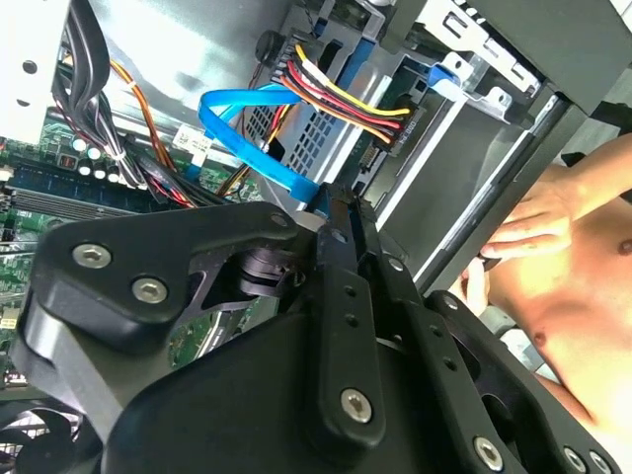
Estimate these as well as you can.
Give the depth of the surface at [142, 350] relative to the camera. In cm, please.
Looks like 6.7 cm.
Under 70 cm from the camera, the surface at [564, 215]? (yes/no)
yes
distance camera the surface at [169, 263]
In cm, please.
It's 7.7 cm away.
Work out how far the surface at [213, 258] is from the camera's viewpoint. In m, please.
The depth is 0.092 m.
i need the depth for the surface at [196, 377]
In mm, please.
Roughly 63 mm from the viewpoint.
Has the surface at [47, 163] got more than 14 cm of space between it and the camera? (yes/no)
yes
